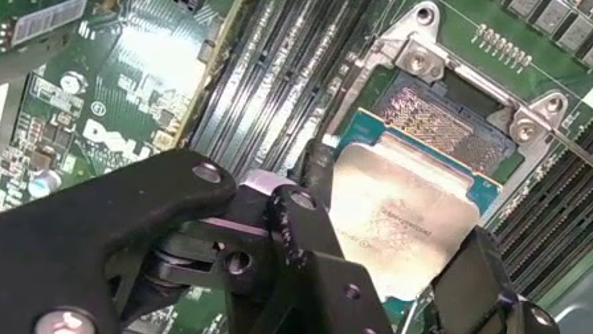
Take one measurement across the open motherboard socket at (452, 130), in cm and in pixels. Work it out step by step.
Physical size ≈ 5.1 cm
Edge pixels: (385, 91), (504, 161)
Size in the image = √((504 − 385)² + (161 − 91)²) = 138 px
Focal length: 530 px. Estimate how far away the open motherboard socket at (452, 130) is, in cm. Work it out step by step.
Distance from the camera = focal length × physical size / size in the image = 530 × 5.1 / 138 = 19.6 cm
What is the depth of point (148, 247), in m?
0.089
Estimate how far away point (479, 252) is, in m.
0.139
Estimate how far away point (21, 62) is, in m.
0.133
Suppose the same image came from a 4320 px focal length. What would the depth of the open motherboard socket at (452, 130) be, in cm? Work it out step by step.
Distance from the camera = focal length × physical size / size in the image = 4320 × 5.1 / 138 = 159.7 cm
